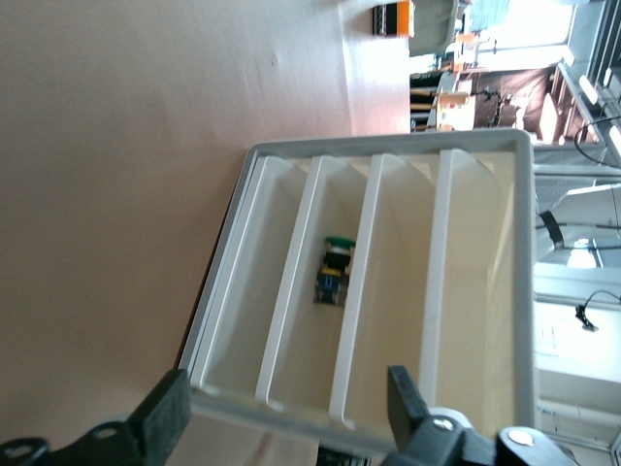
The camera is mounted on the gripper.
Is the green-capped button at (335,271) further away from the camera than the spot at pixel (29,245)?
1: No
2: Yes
2
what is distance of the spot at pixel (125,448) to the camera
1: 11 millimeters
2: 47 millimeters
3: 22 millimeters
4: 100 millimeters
4
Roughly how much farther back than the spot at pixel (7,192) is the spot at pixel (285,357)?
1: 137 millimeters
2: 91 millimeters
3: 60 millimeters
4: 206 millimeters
1
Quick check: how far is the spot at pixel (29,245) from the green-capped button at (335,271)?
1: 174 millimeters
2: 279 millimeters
2
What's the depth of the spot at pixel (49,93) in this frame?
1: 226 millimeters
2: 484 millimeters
1
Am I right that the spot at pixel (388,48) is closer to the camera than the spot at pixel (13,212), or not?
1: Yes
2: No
2
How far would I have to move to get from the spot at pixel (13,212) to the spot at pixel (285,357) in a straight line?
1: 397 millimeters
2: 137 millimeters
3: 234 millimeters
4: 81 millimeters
3
